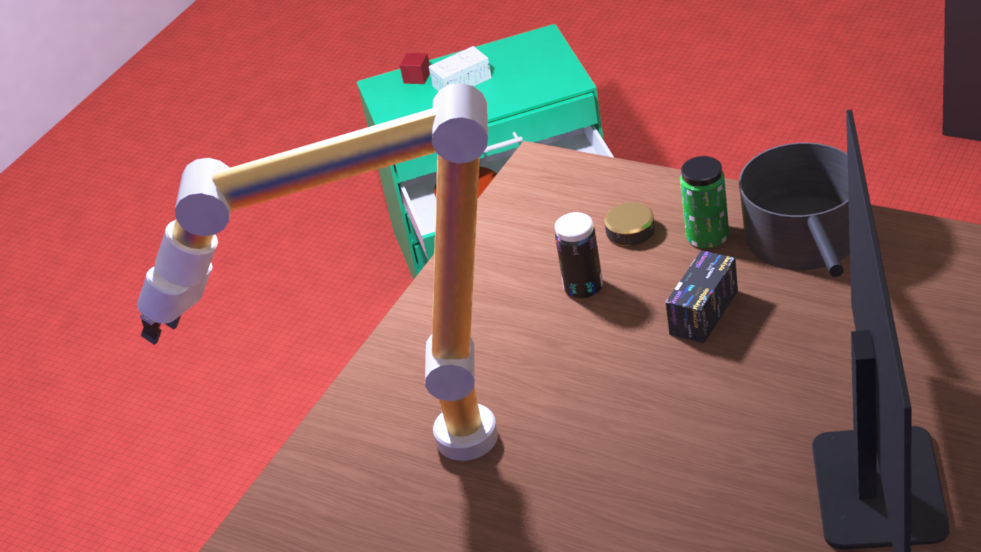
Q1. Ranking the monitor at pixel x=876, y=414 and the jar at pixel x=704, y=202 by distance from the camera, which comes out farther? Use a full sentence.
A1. Seen from the camera, of the monitor at pixel x=876, y=414 and the jar at pixel x=704, y=202 the further one is the jar.

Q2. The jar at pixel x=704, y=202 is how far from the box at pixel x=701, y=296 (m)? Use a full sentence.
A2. The jar at pixel x=704, y=202 lies at a distance from the box at pixel x=701, y=296 of about 0.2m.

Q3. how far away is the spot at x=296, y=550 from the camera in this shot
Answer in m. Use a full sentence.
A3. Looking through the camera, the spot at x=296, y=550 is about 2.5m away.

